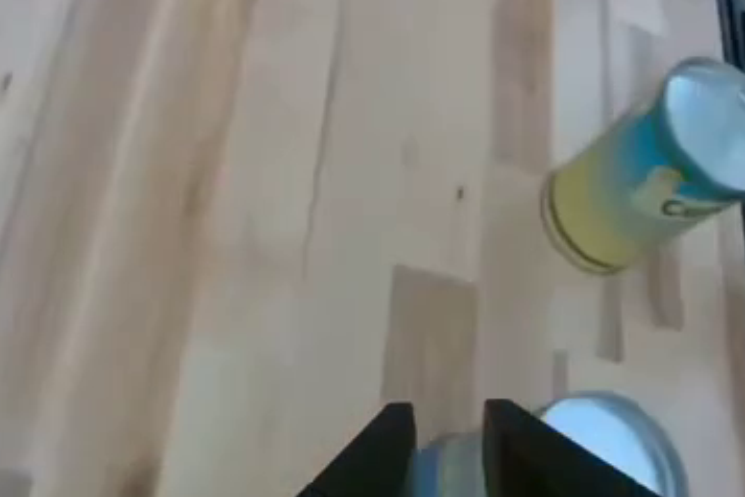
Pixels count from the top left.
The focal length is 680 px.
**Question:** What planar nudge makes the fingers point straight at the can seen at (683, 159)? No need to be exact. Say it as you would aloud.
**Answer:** right twelve centimetres and up two centimetres

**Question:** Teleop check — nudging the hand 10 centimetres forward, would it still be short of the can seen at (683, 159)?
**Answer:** yes

